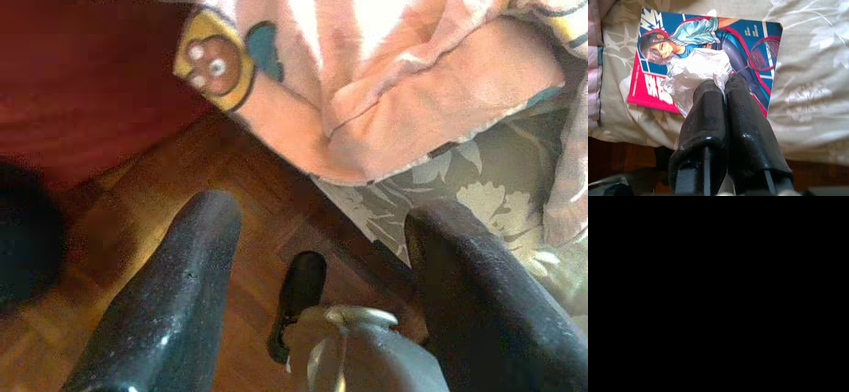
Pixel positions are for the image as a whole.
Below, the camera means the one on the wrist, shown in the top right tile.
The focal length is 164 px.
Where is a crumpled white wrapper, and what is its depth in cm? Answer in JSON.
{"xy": [693, 71], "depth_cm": 9.6}
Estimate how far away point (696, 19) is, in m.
0.256
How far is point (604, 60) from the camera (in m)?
0.278
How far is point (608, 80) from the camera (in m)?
0.277
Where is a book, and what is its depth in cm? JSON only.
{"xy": [759, 40], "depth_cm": 24.5}
